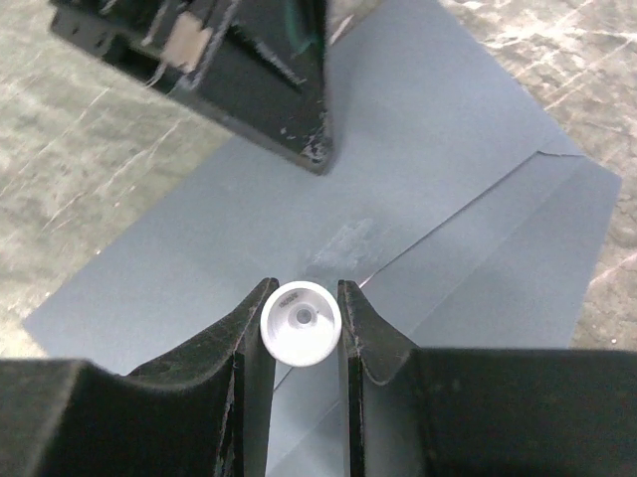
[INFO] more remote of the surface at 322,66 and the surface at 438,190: The surface at 438,190.
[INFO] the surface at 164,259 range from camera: 17.7 cm.
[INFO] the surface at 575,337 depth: 18.0 cm.
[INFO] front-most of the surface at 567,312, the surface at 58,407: The surface at 58,407.
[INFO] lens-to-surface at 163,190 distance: 18.1 cm.
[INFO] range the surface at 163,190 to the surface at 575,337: 18.5 cm.
